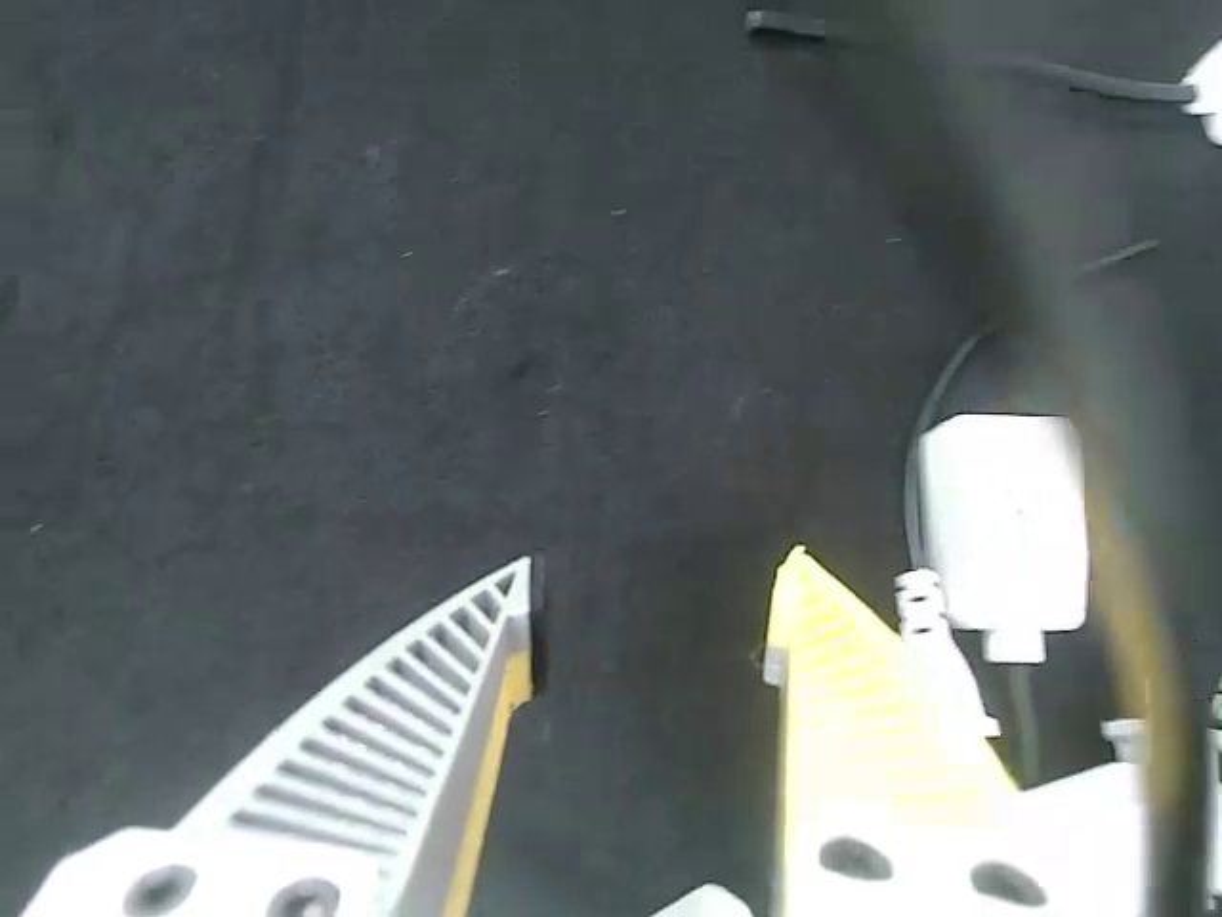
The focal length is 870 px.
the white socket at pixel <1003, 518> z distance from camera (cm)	19
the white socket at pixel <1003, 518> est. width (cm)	4
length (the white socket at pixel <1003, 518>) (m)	0.06
